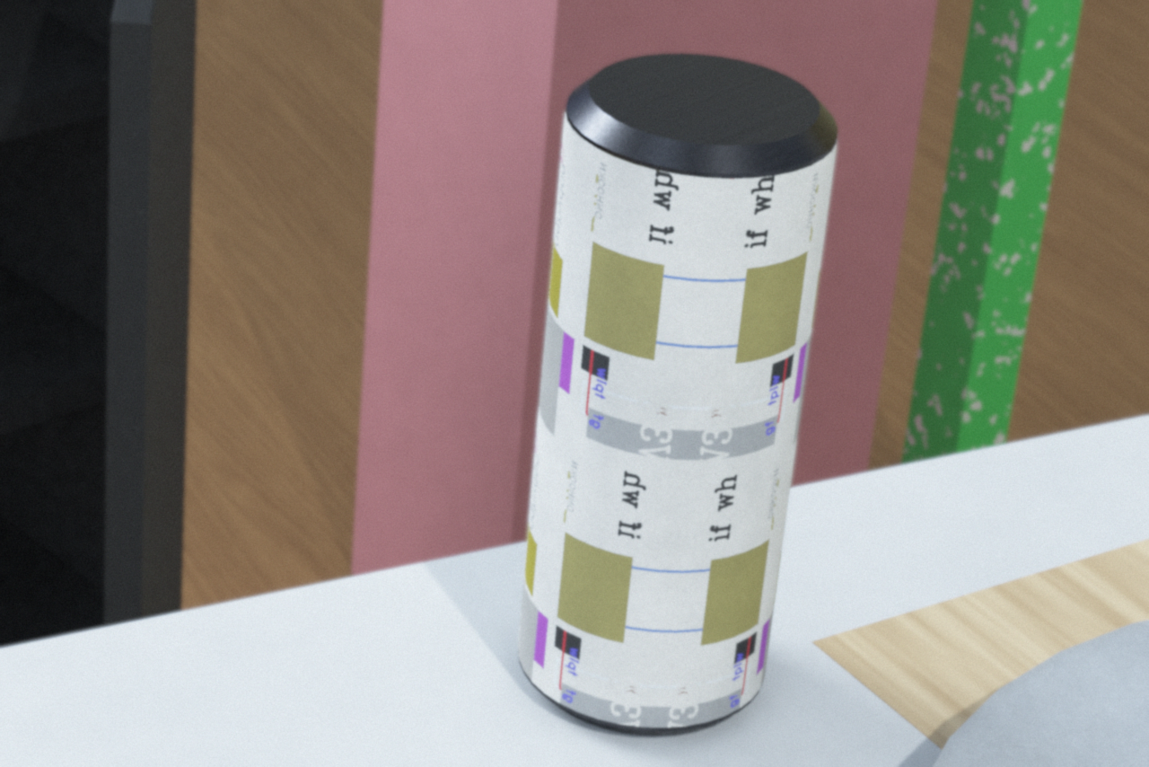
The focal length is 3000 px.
> Tell me which of the point at (232, 26) and the point at (745, 119) sits nearer to the lens.
[a] the point at (232, 26)
[b] the point at (745, 119)
b
> Which is nearer in depth, the point at (932, 379) or the can near (671, 387)?
[a] the can near (671, 387)
[b] the point at (932, 379)
a
> Tell me whether the point at (969, 349) is closer to the camera than the point at (638, 590).
[a] No
[b] Yes
a
> What depth does the camera see the point at (782, 152) at?
[a] 1.17 m
[b] 0.27 m
[c] 0.56 m
c
> The point at (823, 310) is how far from the camera?
[a] 1.02 m
[b] 1.93 m
[c] 0.54 m
[d] 3.65 m
b
